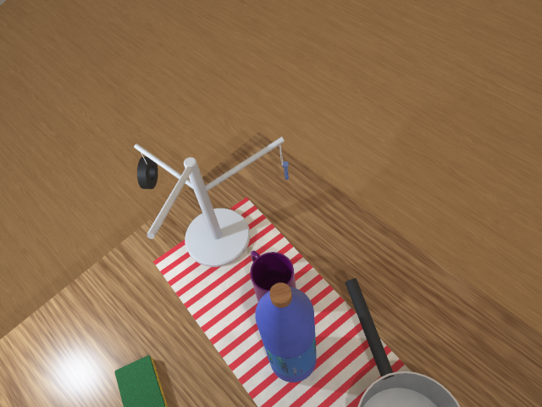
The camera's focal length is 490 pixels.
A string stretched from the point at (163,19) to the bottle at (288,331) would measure 228.2 centimetres.
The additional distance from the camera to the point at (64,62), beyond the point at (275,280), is 145.3 centimetres.
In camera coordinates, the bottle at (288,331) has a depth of 69.4 centimetres.
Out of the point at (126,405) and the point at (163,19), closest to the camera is the point at (126,405).
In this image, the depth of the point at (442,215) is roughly 177.9 centimetres.
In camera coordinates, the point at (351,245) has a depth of 104.2 centimetres.
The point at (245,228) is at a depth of 107.1 centimetres.
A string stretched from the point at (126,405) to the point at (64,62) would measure 206.3 centimetres.
